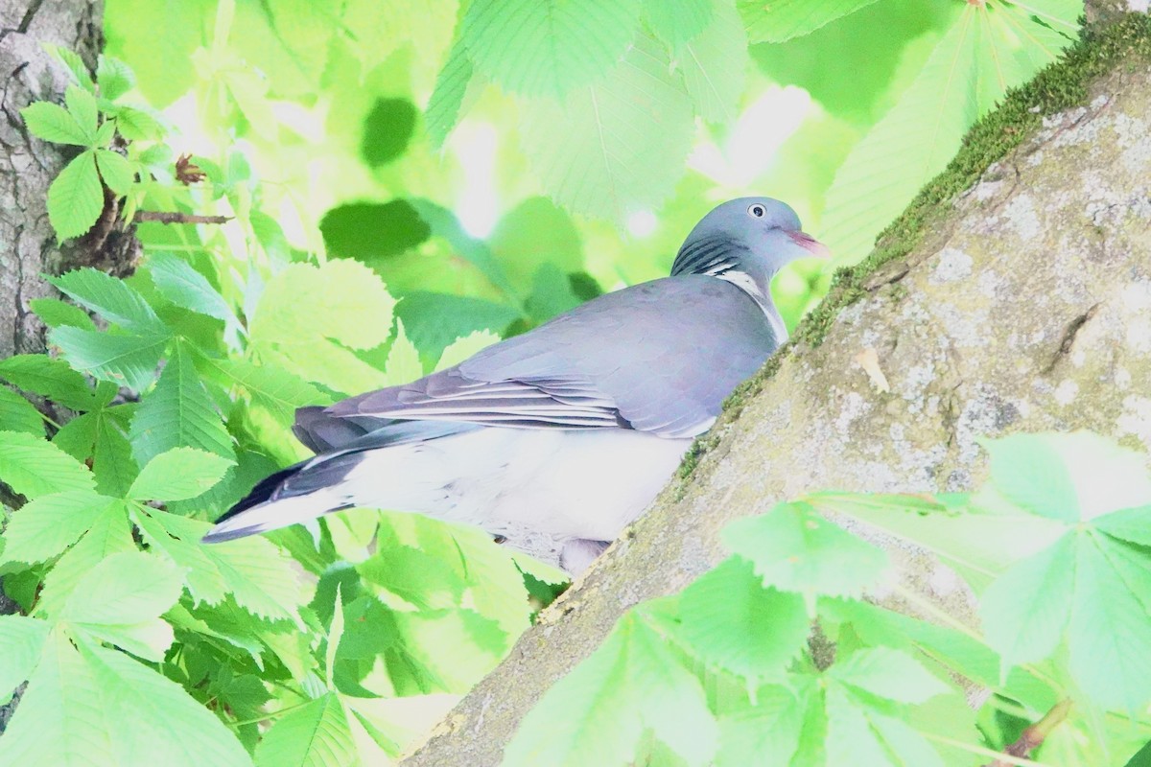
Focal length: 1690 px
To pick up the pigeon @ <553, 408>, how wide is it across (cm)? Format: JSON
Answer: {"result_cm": 12.7}
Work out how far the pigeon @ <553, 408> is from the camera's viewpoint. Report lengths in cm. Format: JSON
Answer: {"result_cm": 95.2}
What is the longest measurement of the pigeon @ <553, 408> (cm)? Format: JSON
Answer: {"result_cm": 39.0}
